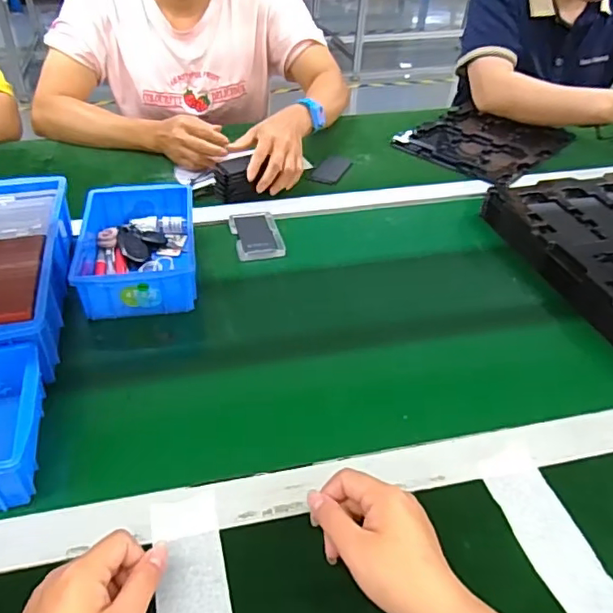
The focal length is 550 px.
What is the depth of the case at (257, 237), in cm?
74.4
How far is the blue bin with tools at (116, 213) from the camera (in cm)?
67.5
